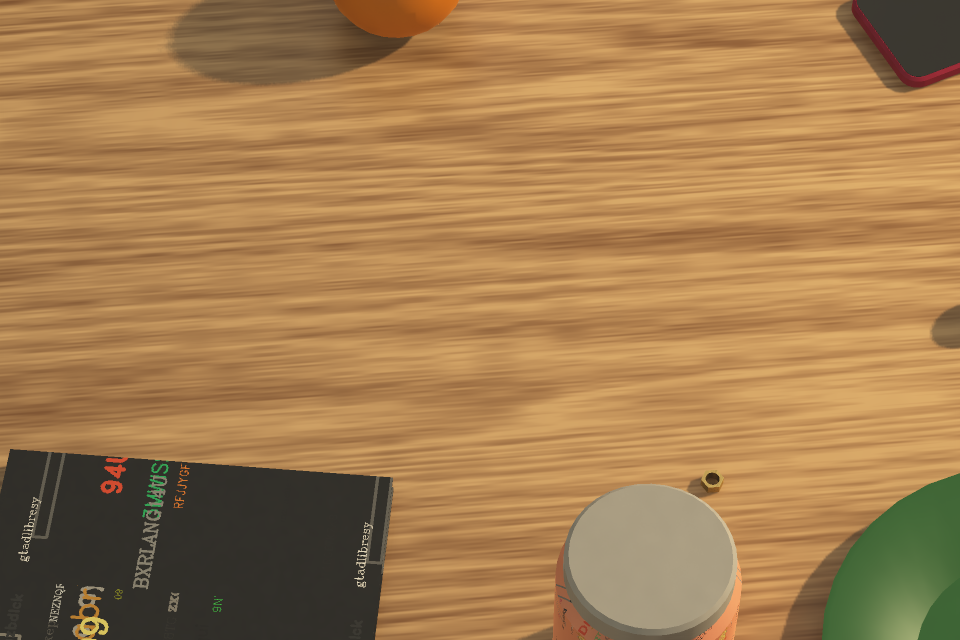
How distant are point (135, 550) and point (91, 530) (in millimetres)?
24

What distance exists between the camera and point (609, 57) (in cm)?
143.0

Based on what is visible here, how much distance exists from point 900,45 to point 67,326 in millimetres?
468

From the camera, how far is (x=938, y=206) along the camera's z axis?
4.503 ft

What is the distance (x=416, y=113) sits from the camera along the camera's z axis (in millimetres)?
1409

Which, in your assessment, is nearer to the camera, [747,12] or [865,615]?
[865,615]

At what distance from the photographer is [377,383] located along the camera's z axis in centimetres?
131.2

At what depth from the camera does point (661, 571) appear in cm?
112.1

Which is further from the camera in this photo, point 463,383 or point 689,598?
point 463,383

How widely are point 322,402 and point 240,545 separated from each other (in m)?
0.09

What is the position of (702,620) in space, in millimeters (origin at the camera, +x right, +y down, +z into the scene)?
(93, 126, 1110)

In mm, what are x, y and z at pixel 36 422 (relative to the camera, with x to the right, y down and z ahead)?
(-218, 50, 1300)

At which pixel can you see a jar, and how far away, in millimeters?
(647, 570), 1122 millimeters

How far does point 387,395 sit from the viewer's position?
1308 mm

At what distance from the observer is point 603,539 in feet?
3.71

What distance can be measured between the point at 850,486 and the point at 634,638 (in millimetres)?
209

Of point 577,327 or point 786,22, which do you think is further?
point 786,22

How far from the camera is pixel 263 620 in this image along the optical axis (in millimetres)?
1226
